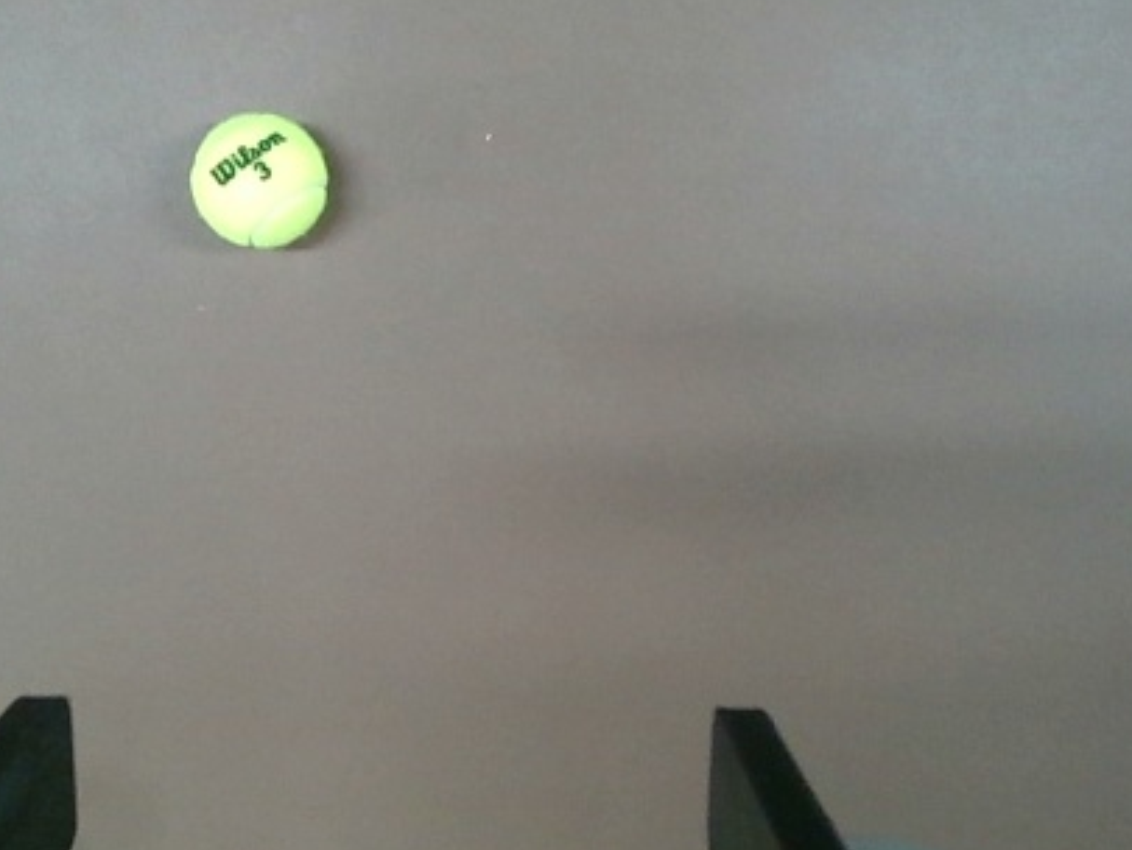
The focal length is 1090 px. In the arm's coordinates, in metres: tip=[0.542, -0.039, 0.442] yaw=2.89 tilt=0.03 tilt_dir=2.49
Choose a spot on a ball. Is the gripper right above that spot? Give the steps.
Ball: at (258, 171)
Where the gripper would land: (422, 390)
Gap right in the picture: about -0.077 m
Gap up in the picture: about 0.118 m
Picture right, in the arm's axes = (cos(yaw), sin(yaw)) = (cos(2.89), sin(2.89)) = (-0.969, 0.249)
Picture up, in the arm's axes = (-sin(yaw), cos(yaw)) = (-0.249, -0.969)
Move = gap right * picture right + gap up * picture up = -0.077 * (-0.969, 0.249) + 0.118 * (-0.249, -0.969) = (0.045, -0.134) m
Target = tip + move = (0.542, -0.039) + (0.045, -0.134) = (0.587, -0.173) m
Length of the move = sqrt(0.045^2 + (-0.134)^2) = 0.141 m
Lined up (within 0.02 m)? 0.141 >= 0.02, so no
